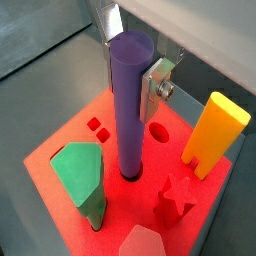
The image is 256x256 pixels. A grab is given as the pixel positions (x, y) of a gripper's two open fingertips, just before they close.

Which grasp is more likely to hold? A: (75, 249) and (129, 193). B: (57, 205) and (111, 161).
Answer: B

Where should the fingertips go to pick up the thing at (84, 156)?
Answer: [[53, 204], [115, 164]]

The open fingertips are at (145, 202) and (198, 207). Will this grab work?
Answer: Yes

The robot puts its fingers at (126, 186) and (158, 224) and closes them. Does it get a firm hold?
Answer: No

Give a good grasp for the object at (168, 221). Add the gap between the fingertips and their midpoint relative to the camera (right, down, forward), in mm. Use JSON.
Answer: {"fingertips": [[153, 182], [191, 229]], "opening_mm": 57, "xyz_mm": [57, 70, 190]}

